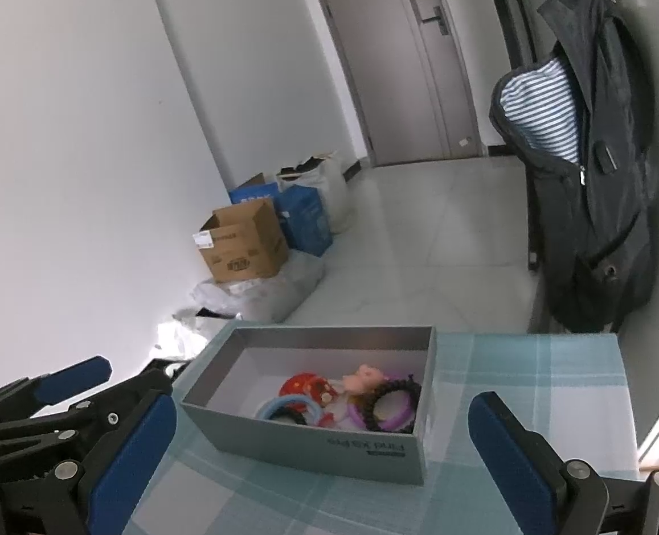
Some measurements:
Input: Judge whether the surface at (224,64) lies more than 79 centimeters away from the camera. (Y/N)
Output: Y
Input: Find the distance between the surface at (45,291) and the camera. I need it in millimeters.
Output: 759 millimeters
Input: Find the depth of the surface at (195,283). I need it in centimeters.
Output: 124.5 centimeters
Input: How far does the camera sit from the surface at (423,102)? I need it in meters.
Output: 2.183 meters
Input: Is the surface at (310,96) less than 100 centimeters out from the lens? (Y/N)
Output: N
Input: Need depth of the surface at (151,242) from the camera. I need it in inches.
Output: 42.9 inches
